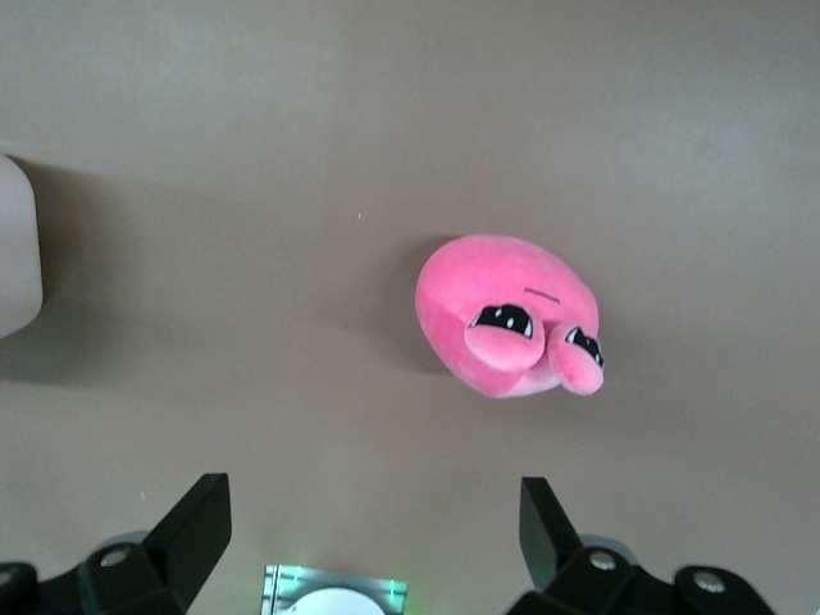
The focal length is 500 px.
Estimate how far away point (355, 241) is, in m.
0.551
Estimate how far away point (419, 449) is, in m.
0.619
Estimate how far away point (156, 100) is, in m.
0.511
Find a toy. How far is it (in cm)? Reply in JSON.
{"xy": [508, 317], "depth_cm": 39.5}
